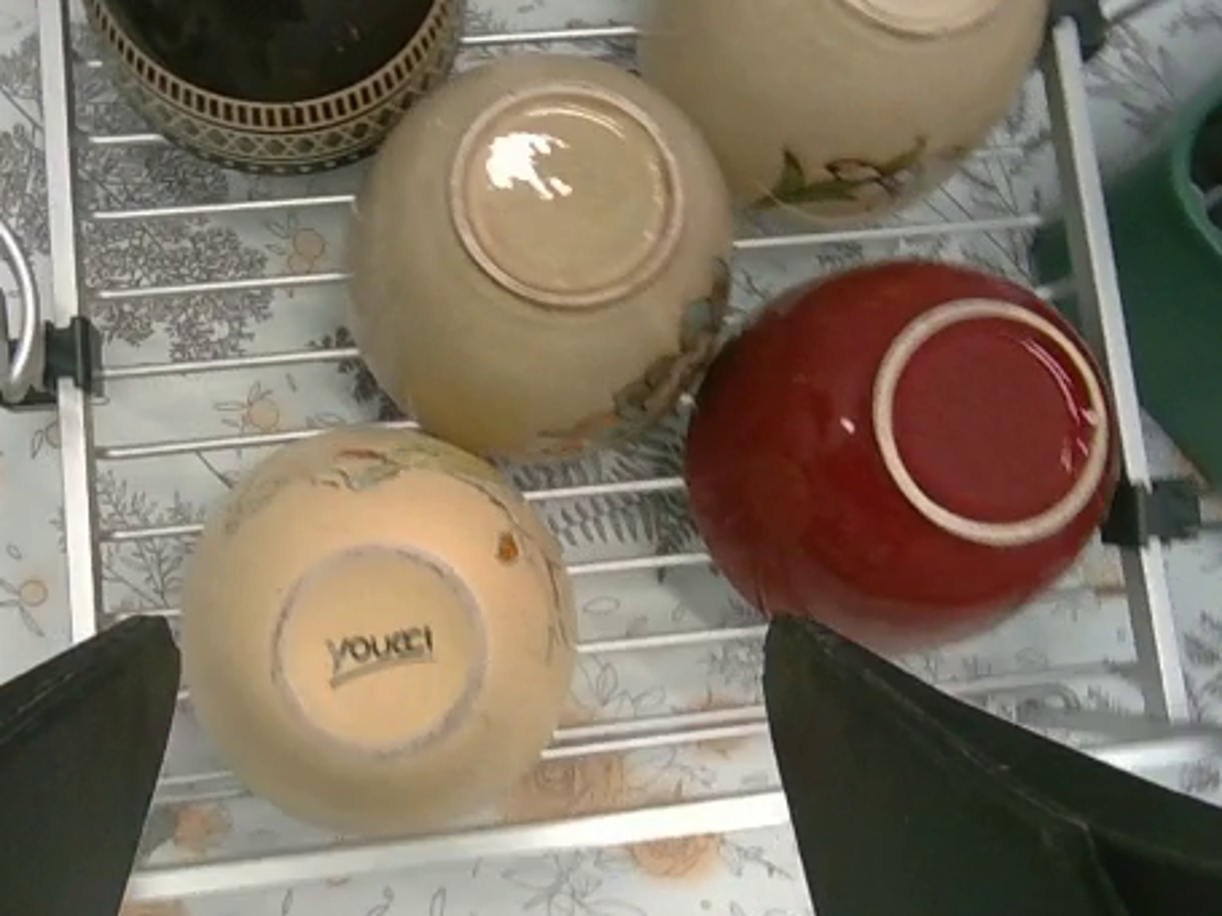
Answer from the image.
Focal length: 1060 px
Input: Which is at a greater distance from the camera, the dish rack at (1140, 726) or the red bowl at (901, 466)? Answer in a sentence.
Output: Measured from the camera, the farther of the dish rack at (1140, 726) and the red bowl at (901, 466) is the dish rack.
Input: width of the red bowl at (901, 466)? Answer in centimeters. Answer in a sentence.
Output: Side to side, the width of the red bowl at (901, 466) is about 10.8 centimetres.
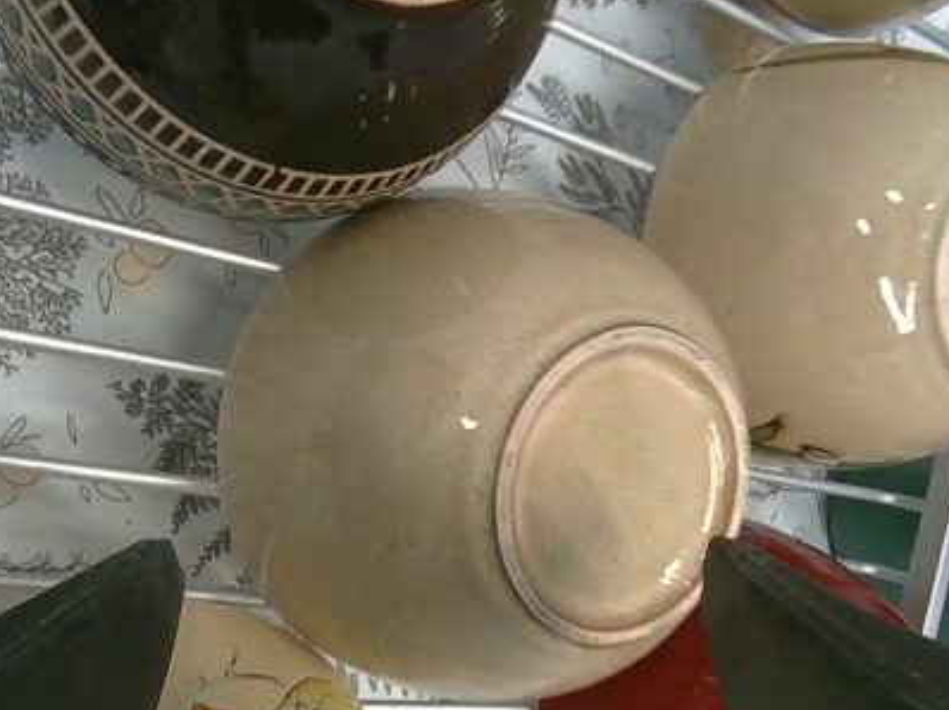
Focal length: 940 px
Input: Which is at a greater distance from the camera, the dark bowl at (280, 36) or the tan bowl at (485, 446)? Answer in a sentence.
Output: Measured from the camera, the farther of the dark bowl at (280, 36) and the tan bowl at (485, 446) is the tan bowl.
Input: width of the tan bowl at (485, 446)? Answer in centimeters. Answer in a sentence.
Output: Side to side, the width of the tan bowl at (485, 446) is about 10.2 centimetres.
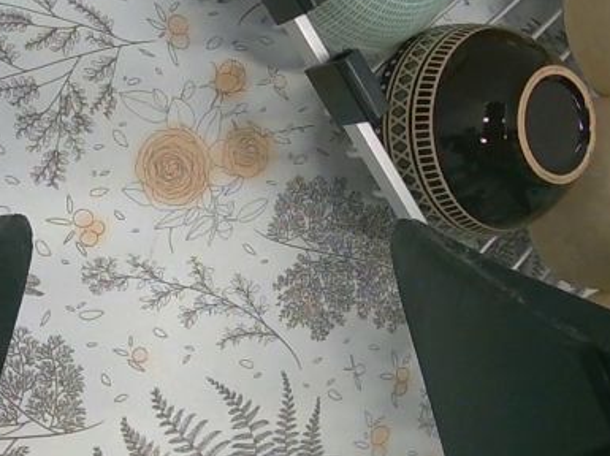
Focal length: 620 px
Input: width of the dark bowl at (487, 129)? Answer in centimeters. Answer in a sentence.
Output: Side to side, the width of the dark bowl at (487, 129) is about 8.6 centimetres.
